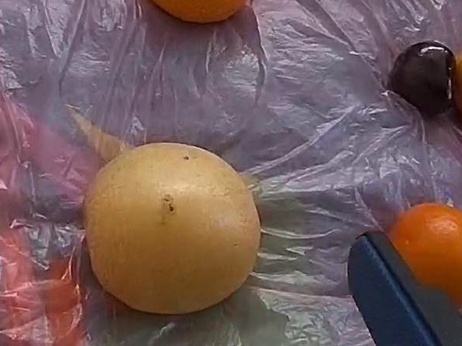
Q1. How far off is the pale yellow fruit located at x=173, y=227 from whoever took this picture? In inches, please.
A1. Estimated at 4.6 in.

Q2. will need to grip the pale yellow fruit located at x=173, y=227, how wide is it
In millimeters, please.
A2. Roughly 47 mm.

